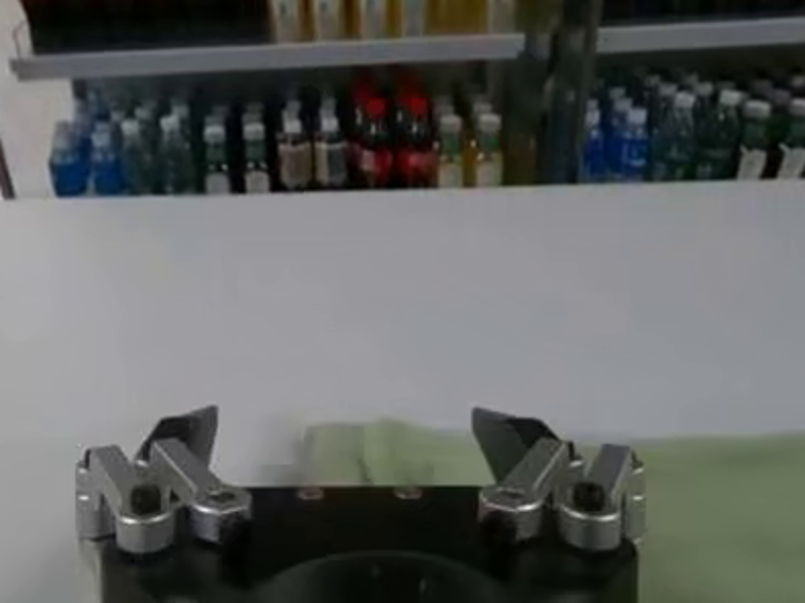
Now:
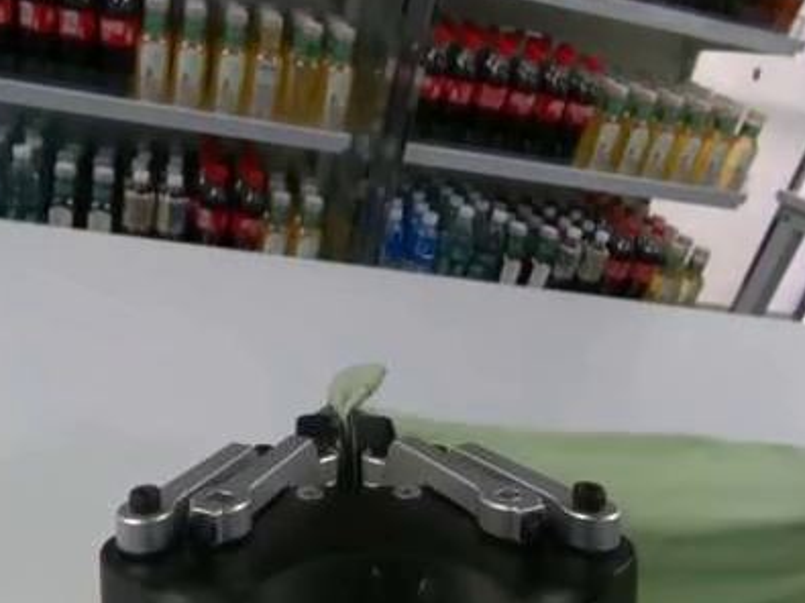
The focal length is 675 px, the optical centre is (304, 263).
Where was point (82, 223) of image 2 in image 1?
[240, 187]
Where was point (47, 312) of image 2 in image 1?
[160, 312]
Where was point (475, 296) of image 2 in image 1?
[758, 205]
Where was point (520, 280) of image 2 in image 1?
[766, 173]
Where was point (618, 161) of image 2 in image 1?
out of view
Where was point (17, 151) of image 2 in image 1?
[165, 124]
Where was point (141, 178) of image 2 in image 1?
[293, 128]
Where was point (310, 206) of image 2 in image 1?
[486, 127]
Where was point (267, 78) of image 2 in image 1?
out of view
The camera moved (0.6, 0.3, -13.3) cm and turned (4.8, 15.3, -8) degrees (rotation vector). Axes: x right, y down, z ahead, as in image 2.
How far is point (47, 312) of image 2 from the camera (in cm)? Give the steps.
In image 1: (160, 312)
Lens distortion: small
Without the rotation = (160, 312) rotated by (-4.8, -15.3, 8) degrees = (-57, 341)
Disparity in x = -57 − 47 = -104 px
Pixels from centre = -57 − 304 = -361 px
Depth = (focal length × move right − pixels from centre × move ahead) ÷ disparity = (675 × 0.6 − (-361) × (-13.3)) ÷ (-104) = (405 − 4801.3) ÷ (-104) = -4396.3 ÷ (-104) = 42.3 cm
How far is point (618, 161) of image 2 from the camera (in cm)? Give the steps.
In image 1: out of view, so can't triangulate
Estimated depth ≈ 149.3 cm
